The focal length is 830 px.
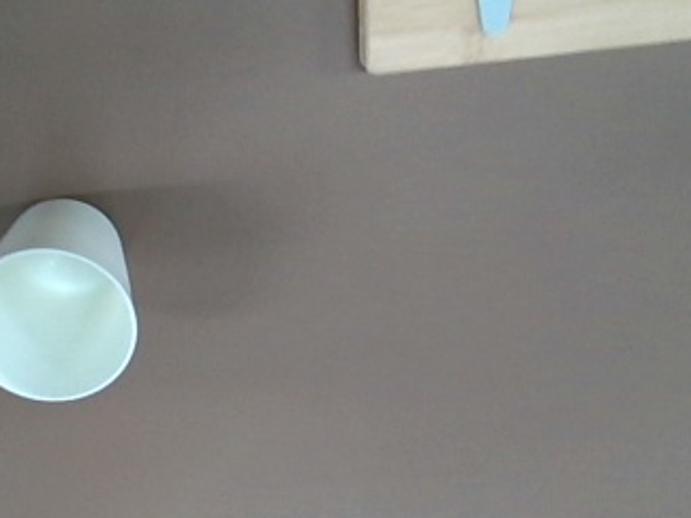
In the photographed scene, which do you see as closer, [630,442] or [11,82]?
[11,82]

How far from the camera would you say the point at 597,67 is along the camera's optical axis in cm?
42.6

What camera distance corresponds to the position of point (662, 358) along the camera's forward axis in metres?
0.52

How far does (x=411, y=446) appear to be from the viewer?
0.51 meters

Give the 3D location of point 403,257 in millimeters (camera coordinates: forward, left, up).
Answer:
(452, -29, 0)

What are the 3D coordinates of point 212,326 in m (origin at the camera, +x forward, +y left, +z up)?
(0.448, 0.073, -0.037)

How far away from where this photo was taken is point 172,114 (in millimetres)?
393

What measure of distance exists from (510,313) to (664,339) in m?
0.10

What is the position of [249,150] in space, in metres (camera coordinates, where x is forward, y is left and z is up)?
(0.409, 0.047, 0.052)

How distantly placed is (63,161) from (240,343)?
0.14m

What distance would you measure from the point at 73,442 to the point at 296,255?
173mm

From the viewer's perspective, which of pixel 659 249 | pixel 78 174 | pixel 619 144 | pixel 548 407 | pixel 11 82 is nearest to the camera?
pixel 11 82

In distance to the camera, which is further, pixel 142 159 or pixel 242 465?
pixel 242 465

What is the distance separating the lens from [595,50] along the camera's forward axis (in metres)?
0.42

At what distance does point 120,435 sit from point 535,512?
0.920 ft

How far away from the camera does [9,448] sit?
45.8 centimetres

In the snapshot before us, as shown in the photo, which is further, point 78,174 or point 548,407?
point 548,407

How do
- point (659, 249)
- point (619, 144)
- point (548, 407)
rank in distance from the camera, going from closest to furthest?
point (619, 144)
point (659, 249)
point (548, 407)

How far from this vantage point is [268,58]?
392 mm

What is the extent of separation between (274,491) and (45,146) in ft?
0.83

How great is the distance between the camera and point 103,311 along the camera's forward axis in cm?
39.1

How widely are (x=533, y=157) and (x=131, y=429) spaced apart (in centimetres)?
26.4

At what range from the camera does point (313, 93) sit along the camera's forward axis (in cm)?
40.3
